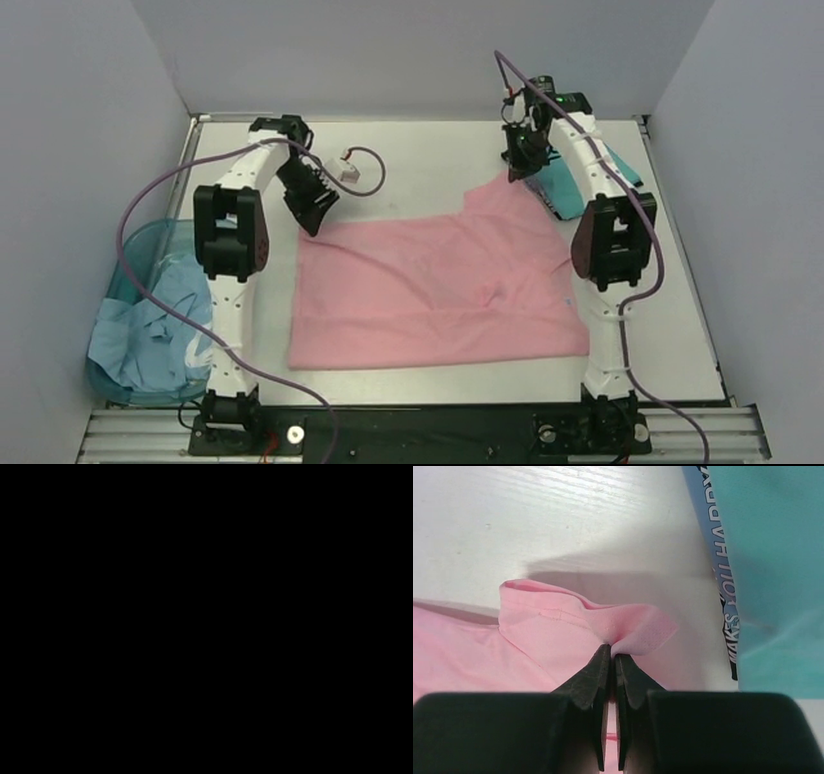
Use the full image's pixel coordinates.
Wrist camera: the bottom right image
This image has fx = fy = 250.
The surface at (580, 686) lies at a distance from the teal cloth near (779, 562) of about 125 millimetres.
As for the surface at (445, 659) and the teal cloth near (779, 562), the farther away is the surface at (445, 659).
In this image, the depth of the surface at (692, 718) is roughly 31 millimetres.
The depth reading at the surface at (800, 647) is 167 millimetres.
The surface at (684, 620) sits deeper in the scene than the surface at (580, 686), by 135 millimetres.
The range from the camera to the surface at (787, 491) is 117 millimetres.
